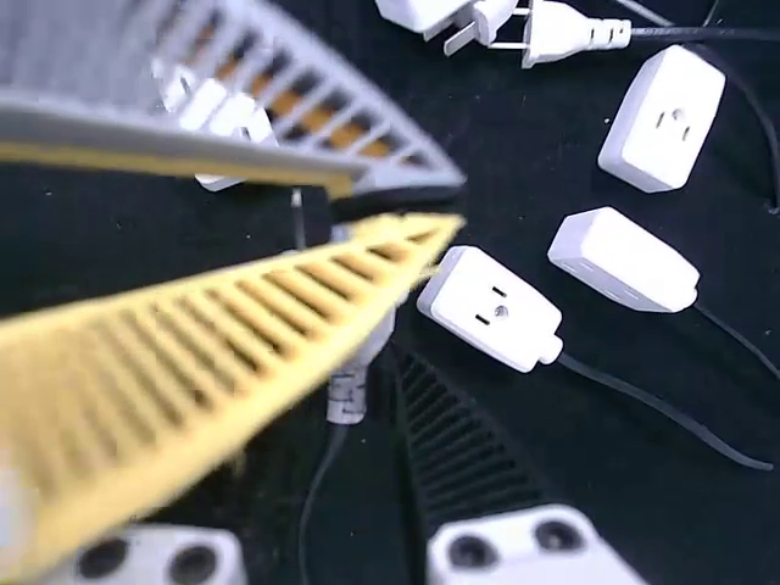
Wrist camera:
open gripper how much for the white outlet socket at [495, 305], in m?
approximately 0.029 metres
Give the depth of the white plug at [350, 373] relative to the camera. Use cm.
approximately 12.0 centimetres
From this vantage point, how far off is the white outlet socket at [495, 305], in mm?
approximately 201 millimetres
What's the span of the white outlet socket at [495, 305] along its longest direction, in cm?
approximately 5.6 centimetres
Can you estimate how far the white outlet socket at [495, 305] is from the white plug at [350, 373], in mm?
approximately 95 millimetres
